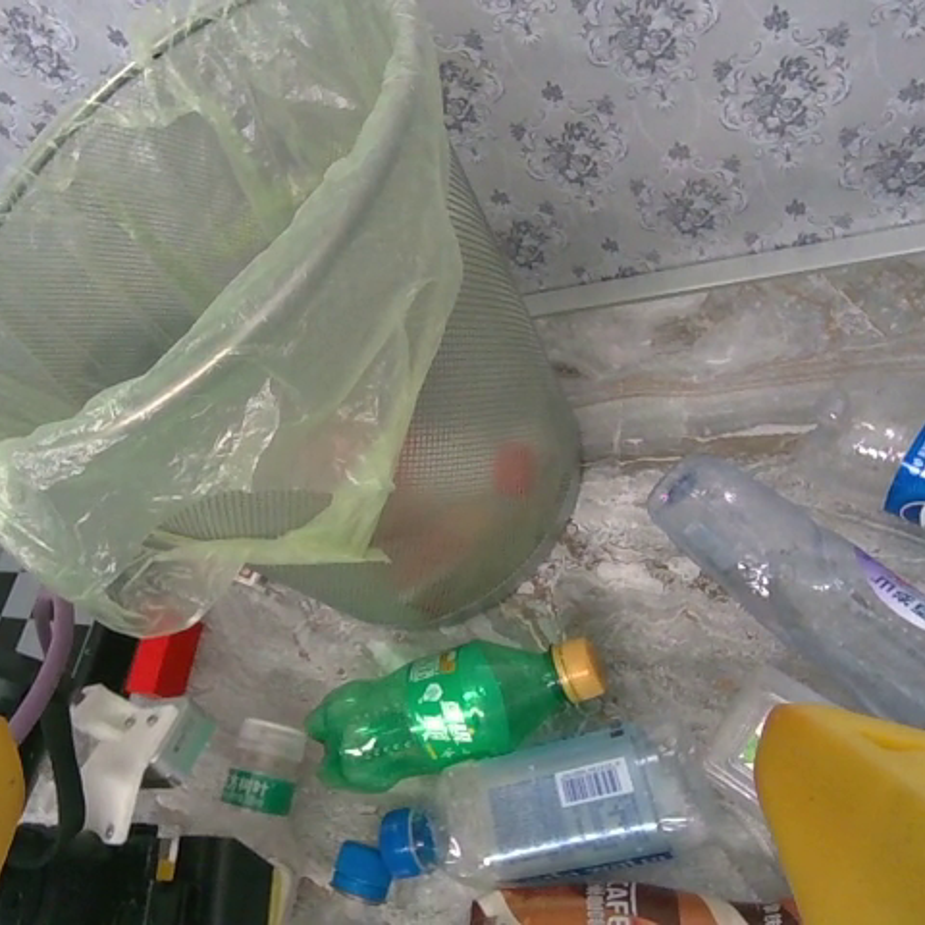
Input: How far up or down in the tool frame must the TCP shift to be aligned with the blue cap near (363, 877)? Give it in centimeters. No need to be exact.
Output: 28 cm down.
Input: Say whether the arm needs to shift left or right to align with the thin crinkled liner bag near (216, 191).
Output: Left.
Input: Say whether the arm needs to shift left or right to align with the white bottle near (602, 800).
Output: Right.
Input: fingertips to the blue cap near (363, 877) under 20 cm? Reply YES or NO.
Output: NO.
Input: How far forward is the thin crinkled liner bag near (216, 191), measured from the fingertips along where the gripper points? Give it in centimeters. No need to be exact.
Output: 40 cm.
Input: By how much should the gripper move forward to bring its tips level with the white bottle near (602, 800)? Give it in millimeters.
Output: 162 mm.
